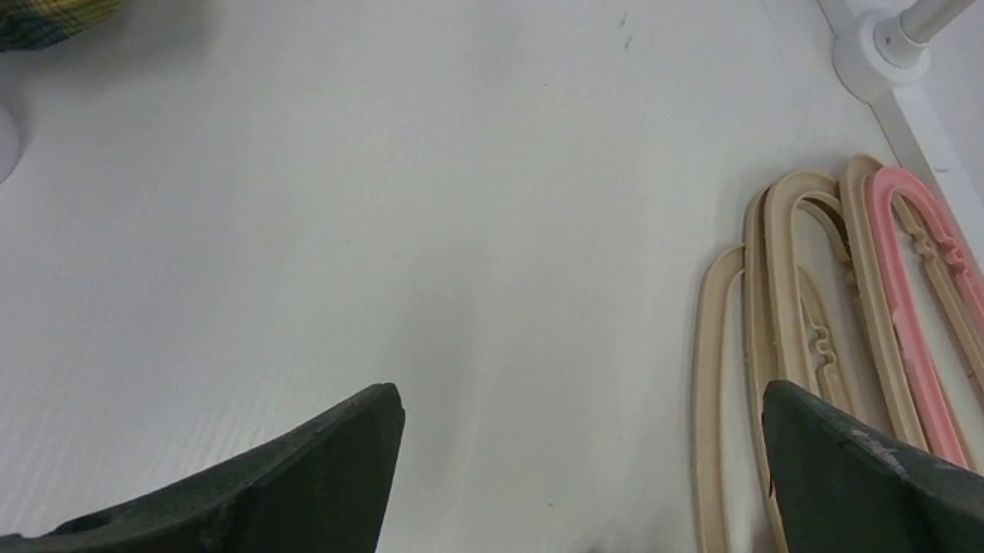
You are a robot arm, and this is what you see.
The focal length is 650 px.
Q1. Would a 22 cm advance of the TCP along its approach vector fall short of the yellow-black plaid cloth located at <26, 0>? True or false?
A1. False.

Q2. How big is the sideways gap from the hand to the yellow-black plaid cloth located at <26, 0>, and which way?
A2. Left 19.2 cm.

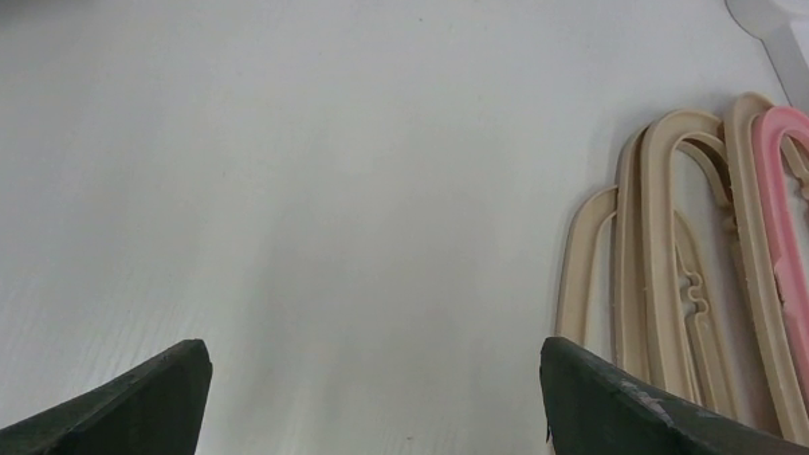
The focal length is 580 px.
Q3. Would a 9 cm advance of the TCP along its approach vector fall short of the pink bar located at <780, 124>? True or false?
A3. True.

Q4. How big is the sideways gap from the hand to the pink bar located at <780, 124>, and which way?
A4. Right 23.6 cm.

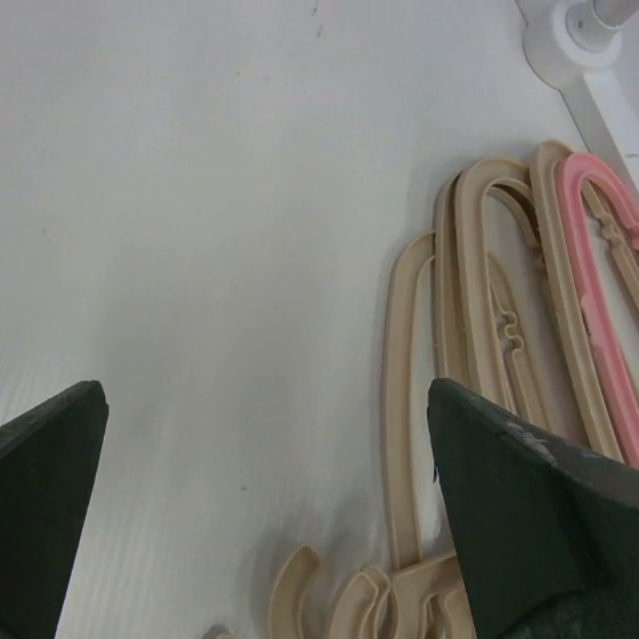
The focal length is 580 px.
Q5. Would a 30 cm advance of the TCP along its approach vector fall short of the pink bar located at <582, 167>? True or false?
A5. False.

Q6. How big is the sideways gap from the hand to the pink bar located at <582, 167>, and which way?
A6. Right 19.7 cm.

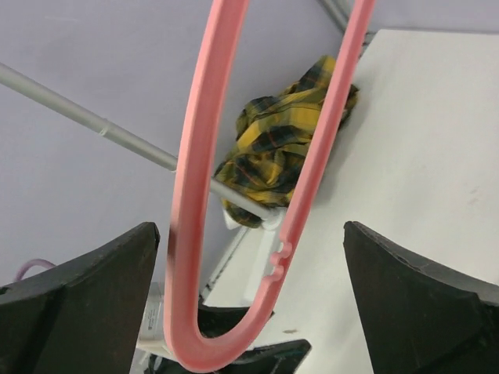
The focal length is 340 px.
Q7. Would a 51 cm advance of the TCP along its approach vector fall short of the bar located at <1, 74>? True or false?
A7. False.

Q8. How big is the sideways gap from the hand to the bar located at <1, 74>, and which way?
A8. Left 26.0 cm.

